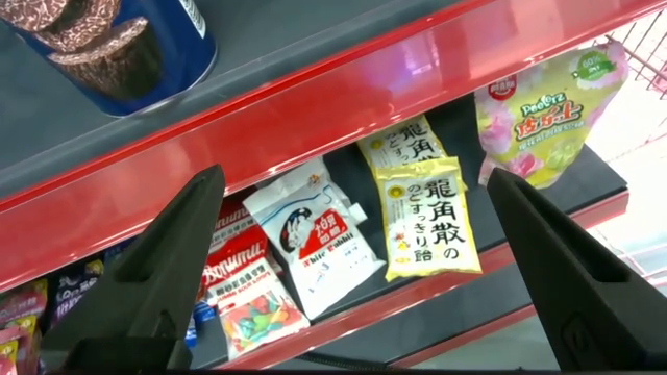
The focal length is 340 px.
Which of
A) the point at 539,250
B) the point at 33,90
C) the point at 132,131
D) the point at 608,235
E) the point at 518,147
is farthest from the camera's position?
the point at 608,235

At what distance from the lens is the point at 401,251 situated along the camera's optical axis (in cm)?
49.4

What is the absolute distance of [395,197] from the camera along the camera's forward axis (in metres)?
0.537

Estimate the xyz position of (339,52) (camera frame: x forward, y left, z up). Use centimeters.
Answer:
(15.0, -0.2, 6.3)

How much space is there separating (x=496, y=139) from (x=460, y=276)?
0.201m

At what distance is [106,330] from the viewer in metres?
0.068

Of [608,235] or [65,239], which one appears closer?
[65,239]

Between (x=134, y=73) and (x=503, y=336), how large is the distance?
0.991 m

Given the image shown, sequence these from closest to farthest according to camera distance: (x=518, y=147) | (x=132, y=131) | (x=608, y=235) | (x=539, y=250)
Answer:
(x=539, y=250), (x=132, y=131), (x=518, y=147), (x=608, y=235)

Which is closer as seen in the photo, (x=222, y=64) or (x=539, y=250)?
(x=539, y=250)

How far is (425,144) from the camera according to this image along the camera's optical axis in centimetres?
57.5

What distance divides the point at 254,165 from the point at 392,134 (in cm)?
46.8

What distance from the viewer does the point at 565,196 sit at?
20.06 inches

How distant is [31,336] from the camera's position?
0.566 meters

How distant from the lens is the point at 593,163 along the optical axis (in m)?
0.525

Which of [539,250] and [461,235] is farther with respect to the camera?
[461,235]

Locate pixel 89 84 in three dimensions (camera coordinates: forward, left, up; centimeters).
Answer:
(14.0, 10.0, 4.6)

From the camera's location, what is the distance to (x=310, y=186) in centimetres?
55.0

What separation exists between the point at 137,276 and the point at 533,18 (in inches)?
7.39

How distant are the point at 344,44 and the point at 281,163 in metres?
0.061

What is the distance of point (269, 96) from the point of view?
0.150m

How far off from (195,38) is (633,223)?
3.871 feet

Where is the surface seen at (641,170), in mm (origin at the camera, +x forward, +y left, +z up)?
(957, -856, 78)
